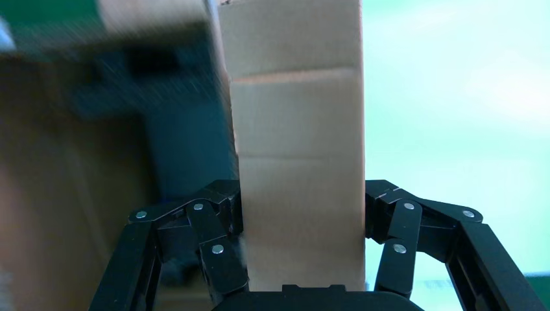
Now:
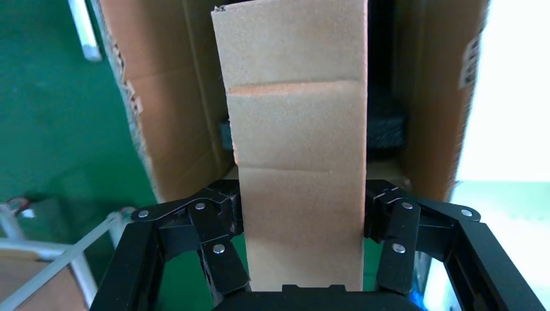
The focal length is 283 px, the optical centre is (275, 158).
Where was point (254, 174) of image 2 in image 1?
moved
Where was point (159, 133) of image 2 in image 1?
[47, 295]
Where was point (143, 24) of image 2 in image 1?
[35, 210]
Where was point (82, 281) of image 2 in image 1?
out of view
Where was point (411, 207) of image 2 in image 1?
on the gripper
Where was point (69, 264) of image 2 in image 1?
out of view
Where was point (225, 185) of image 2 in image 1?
on the gripper
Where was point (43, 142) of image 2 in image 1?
out of view
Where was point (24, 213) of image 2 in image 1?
out of view
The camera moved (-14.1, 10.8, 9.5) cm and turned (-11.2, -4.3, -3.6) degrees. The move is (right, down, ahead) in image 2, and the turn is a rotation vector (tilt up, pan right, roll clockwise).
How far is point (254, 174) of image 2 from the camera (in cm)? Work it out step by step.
Match in image 1: it moved, so can't triangulate
Depth ≈ 12.8 cm
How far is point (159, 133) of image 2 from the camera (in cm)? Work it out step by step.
Match in image 1: (47, 295)
Lens distortion: small
With the camera's turn undone = (47, 295) rotated by (11.2, 4.3, 3.6) degrees = (87, 215)
Shift in y = 215 − 133 = 82 px
Pixels from centre = 215 − 158 = 57 px
Depth = (focal length × move down − pixels from centre × move ahead) ÷ shift = (283 × 10.8 − 57 × 9.5) ÷ 82 = (3056.4 − 541.5) ÷ 82 = 2514.9 ÷ 82 = 30.7 cm
